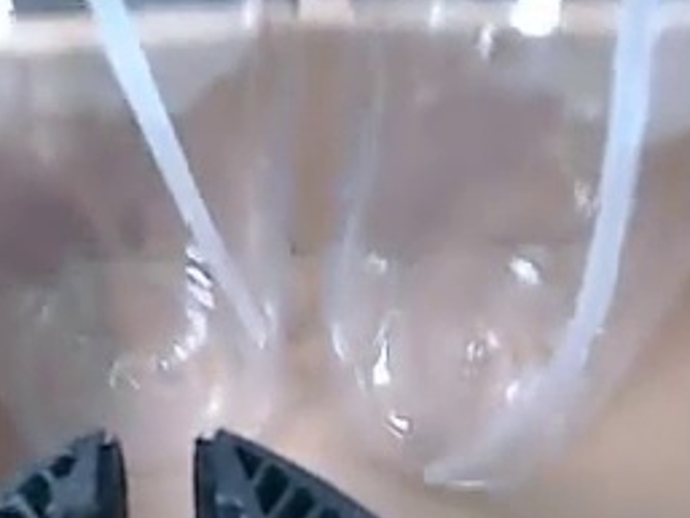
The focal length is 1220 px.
What's the 3D distance point x=315, y=175 to point x=506, y=484? Give it in inches.
~2.1 inches

What's the 3D distance point x=583, y=433 to point x=632, y=395? Give it in inches.
~0.4 inches

So how far away from us is point x=672, y=495 in this picture? Give it in inches.
~7.2 inches

Check: point x=506, y=484 nearer than 4.1 inches to camera?
nope

What distance separates point x=632, y=395 from the camera? Give it in inches.
~7.5 inches

